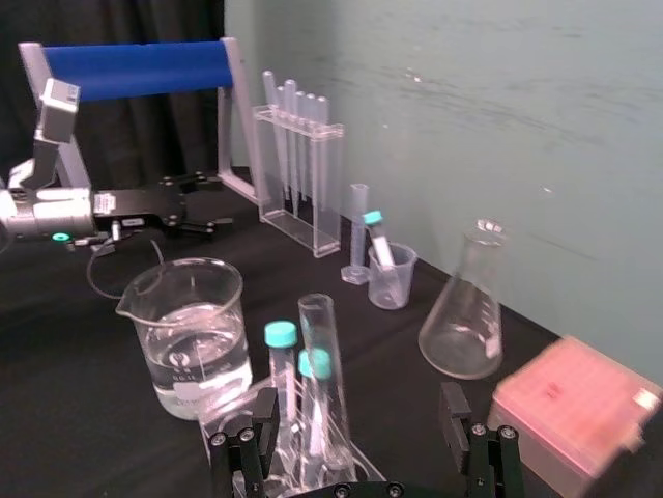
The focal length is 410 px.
<question>I'd like to know which is nearer the camera: pixel (98, 120) or pixel (606, 162).</question>
<answer>pixel (606, 162)</answer>
<question>Pixel (238, 324) is how far from the camera?</question>
<answer>around 13.9 in</answer>
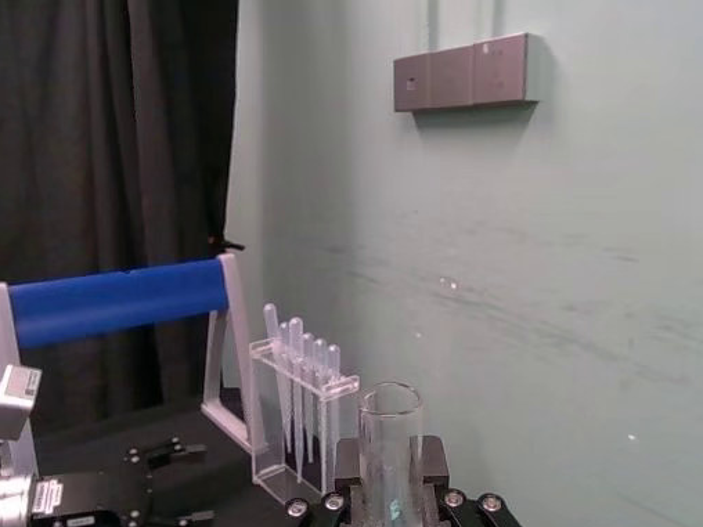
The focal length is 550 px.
<question>I'd like to know which is nearer the camera: pixel (421, 190) or pixel (241, 75).</question>
<answer>pixel (421, 190)</answer>
<question>Pixel (682, 210) is how far from the camera?</question>
<answer>around 24.3 in</answer>
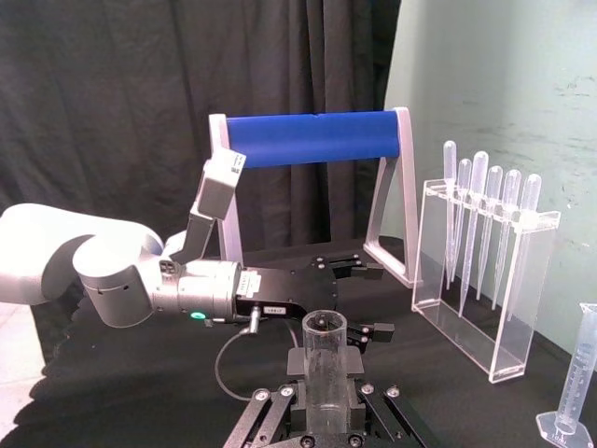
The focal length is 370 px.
<question>I'd like to know which is nearer the camera: pixel (296, 255) or pixel (215, 427).</question>
<answer>pixel (215, 427)</answer>
<question>Pixel (134, 51) is how far from the camera?</question>
<answer>around 40.9 in</answer>
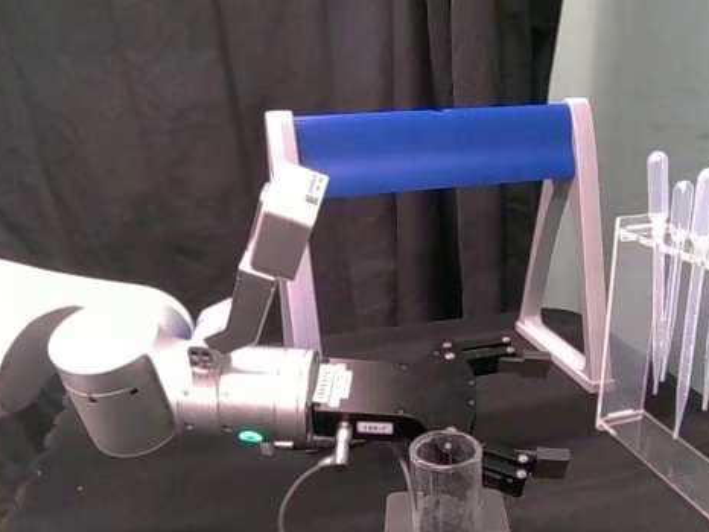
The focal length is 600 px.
<question>I'd like to know which is nearer the camera: pixel (656, 458) or pixel (674, 82).</question>
<answer>pixel (656, 458)</answer>
<question>Pixel (43, 190) is how far from the camera?</question>
<answer>around 46.7 in</answer>
